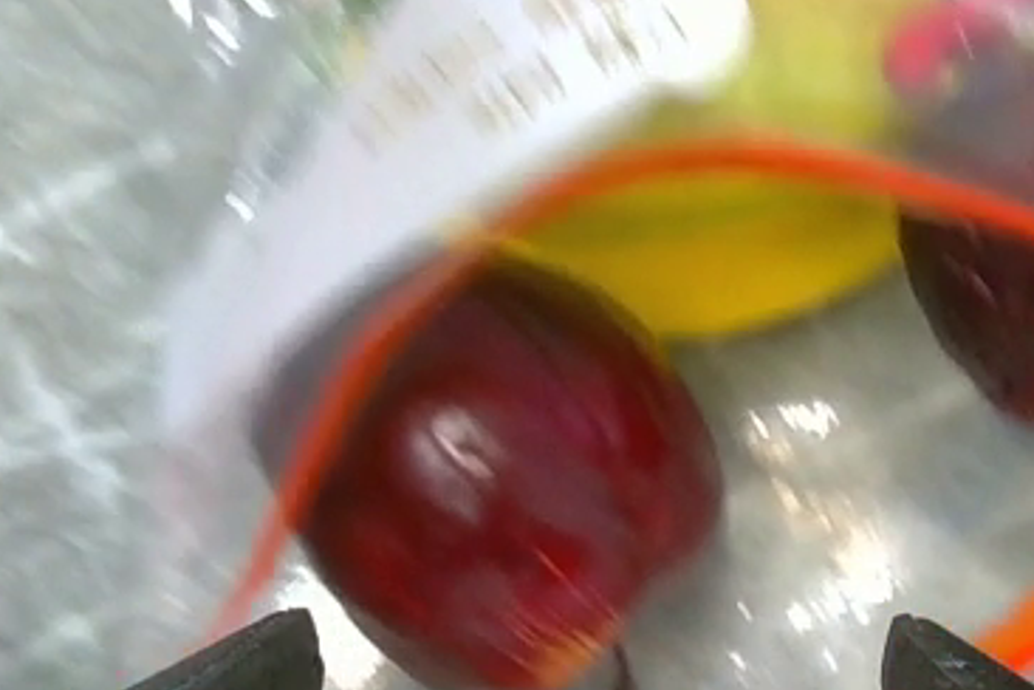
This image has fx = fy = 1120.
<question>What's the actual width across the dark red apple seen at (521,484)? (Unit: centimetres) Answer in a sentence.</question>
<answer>To grasp the dark red apple seen at (521,484), the gripper must open about 7.3 cm.</answer>
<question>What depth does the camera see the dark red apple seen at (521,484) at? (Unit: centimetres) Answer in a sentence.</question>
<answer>The dark red apple seen at (521,484) has a depth from the camera of 18.0 cm.</answer>
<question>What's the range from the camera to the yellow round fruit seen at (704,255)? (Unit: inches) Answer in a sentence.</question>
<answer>The camera is separated from the yellow round fruit seen at (704,255) by 8.7 in.</answer>
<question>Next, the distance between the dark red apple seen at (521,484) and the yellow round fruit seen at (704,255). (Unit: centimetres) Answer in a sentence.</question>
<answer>Measured point to point, the dark red apple seen at (521,484) and the yellow round fruit seen at (704,255) are 7.0 cm apart.</answer>
